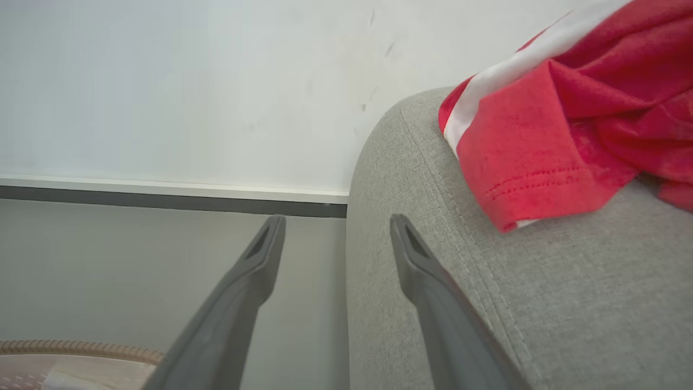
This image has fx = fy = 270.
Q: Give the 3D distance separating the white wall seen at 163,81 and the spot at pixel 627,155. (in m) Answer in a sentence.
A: The distance of the white wall seen at 163,81 from the spot at pixel 627,155 is about 0.545 m.
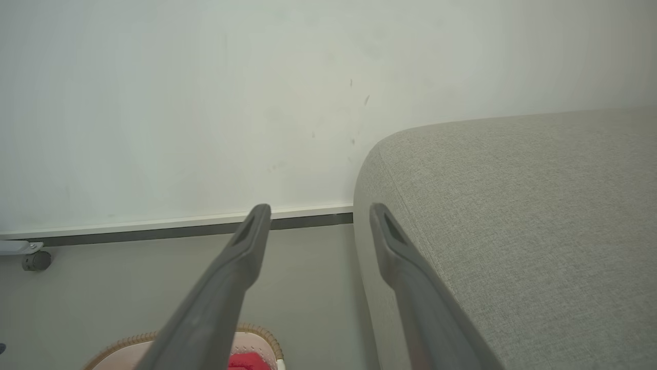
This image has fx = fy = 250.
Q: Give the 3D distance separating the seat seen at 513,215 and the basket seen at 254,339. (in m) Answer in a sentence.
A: The distance of the seat seen at 513,215 from the basket seen at 254,339 is about 0.366 m.
